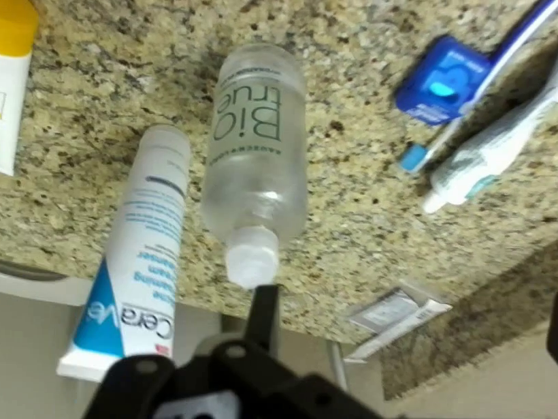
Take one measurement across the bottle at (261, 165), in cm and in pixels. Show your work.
Actual size ≈ 5.7 cm
Endpoints: (206, 165), (306, 165)
Size in the image = 306 - 206 = 100 px
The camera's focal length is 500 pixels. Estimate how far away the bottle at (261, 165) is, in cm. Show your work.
Depth = focal length · actual size / size in the image = 500 · 5.7 / 100 = 28.5 cm
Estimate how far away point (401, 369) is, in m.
0.65
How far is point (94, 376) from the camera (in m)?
0.27
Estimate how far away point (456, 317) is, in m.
0.60
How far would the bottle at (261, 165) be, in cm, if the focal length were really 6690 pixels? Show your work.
Depth = focal length · actual size / size in the image = 6690 · 5.7 / 100 = 381.3 cm
